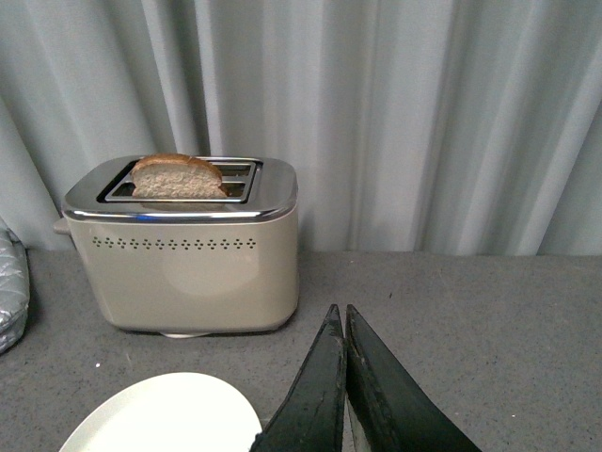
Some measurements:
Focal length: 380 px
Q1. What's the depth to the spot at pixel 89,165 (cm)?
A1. Around 55.2 cm.

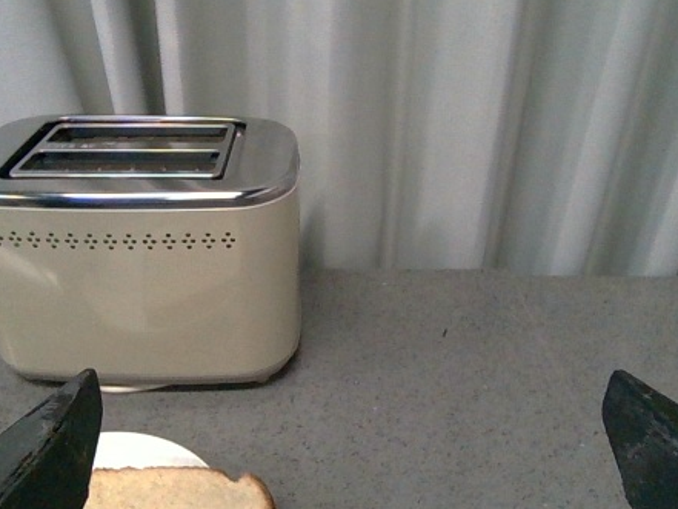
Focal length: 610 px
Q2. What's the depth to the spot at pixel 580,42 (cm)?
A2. Around 57.2 cm.

